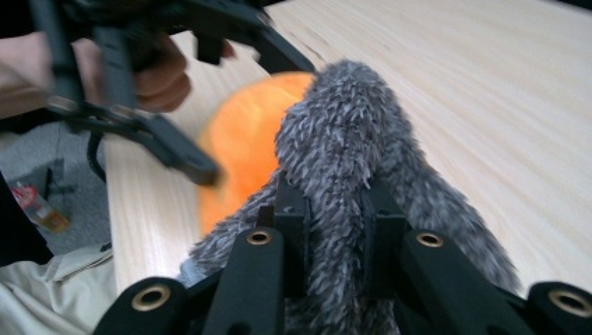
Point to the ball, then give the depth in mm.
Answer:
(243, 147), 121 mm

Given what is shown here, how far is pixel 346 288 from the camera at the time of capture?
0.07 metres

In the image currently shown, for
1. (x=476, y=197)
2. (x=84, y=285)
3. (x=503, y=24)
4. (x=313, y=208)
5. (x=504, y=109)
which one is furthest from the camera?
(x=503, y=24)

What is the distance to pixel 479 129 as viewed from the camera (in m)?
0.27

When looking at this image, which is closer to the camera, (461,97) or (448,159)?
(448,159)

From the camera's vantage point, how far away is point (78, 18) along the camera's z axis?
146 millimetres

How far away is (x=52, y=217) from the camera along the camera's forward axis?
1042mm

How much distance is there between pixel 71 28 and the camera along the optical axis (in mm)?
141

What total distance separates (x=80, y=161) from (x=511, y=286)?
1587 millimetres

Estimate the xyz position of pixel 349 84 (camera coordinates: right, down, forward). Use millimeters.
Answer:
(16, -25, 92)

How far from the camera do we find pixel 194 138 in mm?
298

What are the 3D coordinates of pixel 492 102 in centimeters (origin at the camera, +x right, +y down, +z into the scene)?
(19.1, -6.3, 29.4)

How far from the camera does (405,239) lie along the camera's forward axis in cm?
6.8

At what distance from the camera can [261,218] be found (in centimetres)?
8.3

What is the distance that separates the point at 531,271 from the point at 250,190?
0.611 feet

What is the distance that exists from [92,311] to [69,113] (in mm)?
253

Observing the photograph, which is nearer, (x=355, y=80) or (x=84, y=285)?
(x=355, y=80)

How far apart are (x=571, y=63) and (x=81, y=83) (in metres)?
0.44
